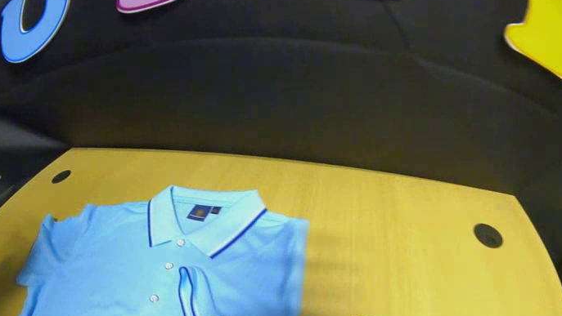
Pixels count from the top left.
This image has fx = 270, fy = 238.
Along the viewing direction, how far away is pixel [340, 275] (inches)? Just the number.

9.9

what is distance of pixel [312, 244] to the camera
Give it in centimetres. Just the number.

29.7

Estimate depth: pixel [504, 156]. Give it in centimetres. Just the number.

33.0

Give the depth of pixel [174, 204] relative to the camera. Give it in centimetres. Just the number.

36.1

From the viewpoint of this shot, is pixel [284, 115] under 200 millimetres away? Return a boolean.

False

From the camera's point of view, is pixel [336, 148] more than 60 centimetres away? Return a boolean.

False

